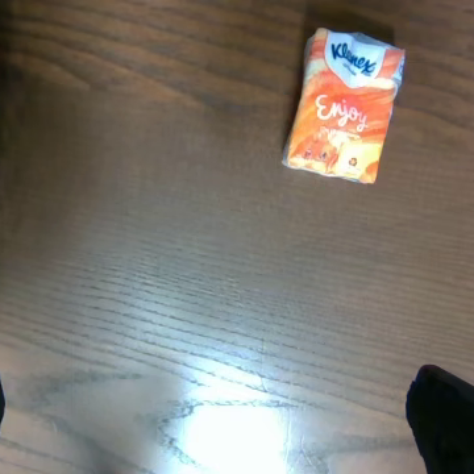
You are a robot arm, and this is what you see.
Before I pick it up, is the orange packet wider than 0.03 m? Answer yes or no.
Yes
Range to the orange packet?
0.227 m
Figure out the length of the orange packet.
0.076 m
